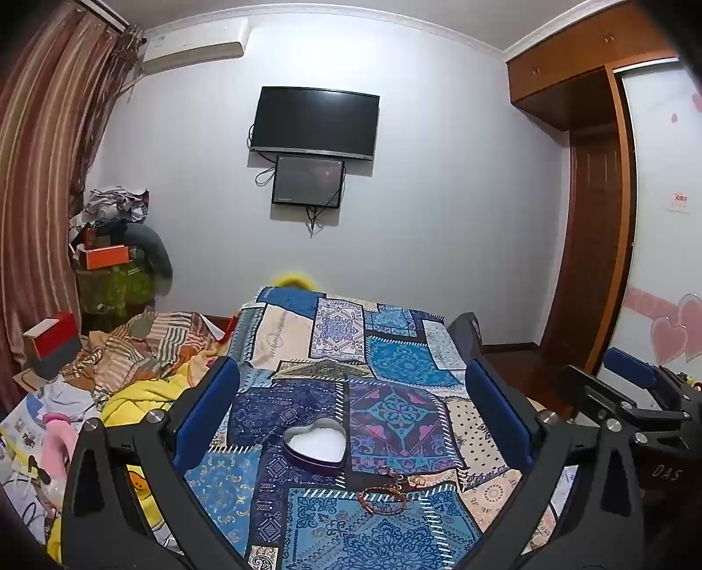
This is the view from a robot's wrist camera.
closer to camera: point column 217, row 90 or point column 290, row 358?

point column 290, row 358

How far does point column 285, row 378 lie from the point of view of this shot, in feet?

1.7

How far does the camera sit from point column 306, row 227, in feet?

5.2

